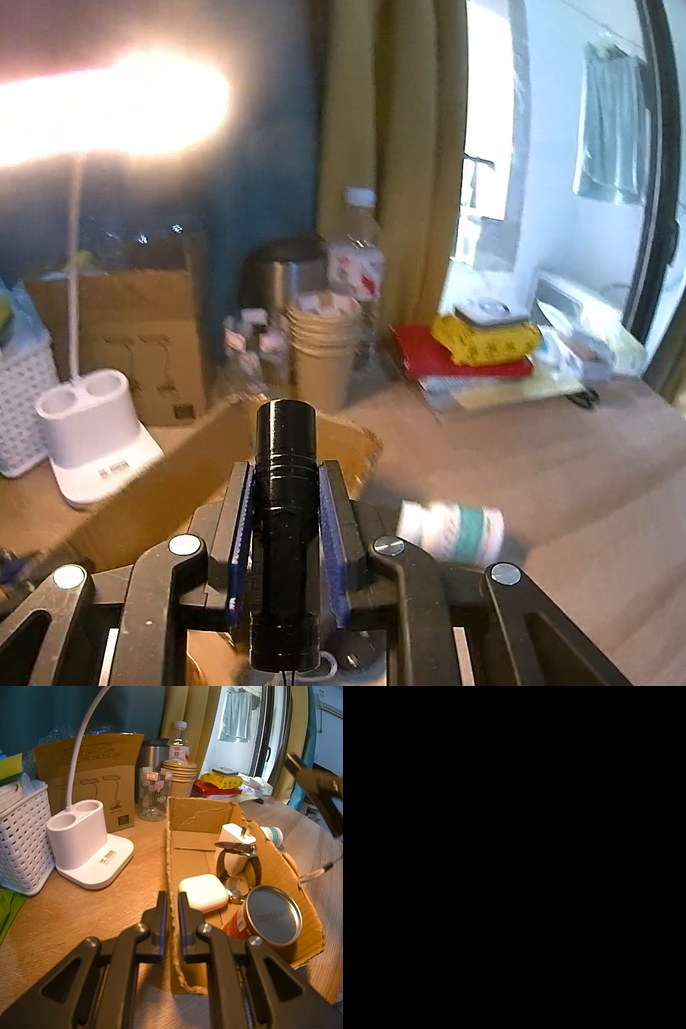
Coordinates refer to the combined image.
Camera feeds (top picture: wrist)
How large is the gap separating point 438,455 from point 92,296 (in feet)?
1.156

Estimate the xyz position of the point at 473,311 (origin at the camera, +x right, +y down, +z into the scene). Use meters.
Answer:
(0.161, -0.040, 0.456)

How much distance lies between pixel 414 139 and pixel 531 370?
0.319 metres

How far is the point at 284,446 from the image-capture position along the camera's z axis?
0.112m

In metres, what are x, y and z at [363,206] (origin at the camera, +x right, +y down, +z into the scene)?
(0.027, -0.151, 0.411)

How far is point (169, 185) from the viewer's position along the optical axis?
1.156 feet

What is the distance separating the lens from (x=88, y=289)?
0.888 ft

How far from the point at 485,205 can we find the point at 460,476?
7.158 ft

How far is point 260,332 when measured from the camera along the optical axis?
1.247 feet

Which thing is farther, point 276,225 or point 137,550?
point 276,225

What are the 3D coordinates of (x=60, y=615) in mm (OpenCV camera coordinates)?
(-48, 48, 42)

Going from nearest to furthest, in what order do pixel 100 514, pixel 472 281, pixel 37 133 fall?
pixel 37 133 < pixel 100 514 < pixel 472 281

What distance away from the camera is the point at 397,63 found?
356mm

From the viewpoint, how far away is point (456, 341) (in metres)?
0.455

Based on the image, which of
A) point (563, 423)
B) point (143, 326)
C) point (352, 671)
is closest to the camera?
point (352, 671)

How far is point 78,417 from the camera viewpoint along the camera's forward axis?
0.862 feet

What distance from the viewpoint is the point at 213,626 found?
0.058 meters

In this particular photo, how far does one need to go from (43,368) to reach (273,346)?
0.715 ft

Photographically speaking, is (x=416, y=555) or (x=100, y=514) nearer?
(x=416, y=555)

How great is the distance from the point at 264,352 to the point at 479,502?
23.6 cm

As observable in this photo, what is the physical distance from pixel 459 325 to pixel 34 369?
464 mm

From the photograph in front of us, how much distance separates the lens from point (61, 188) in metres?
0.325

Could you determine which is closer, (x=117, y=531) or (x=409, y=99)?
(x=117, y=531)
